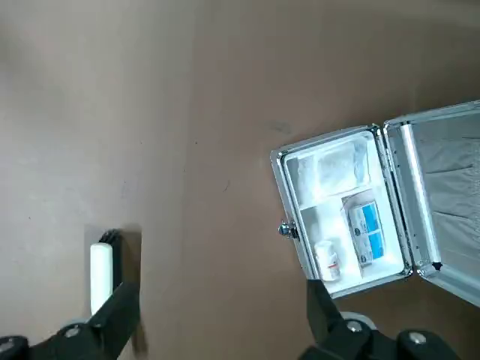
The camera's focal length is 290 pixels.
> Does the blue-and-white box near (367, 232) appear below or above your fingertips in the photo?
Above.
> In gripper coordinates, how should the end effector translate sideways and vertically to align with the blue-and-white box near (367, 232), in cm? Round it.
Right by 22 centimeters, then down by 7 centimeters.
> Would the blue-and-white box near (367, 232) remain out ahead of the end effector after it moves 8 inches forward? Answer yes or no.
Yes.
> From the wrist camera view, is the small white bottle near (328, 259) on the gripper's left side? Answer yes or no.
No.
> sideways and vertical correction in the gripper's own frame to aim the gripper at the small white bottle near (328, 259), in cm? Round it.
Right by 15 centimeters, then down by 11 centimeters.
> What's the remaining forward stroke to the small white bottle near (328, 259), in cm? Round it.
30 centimeters.
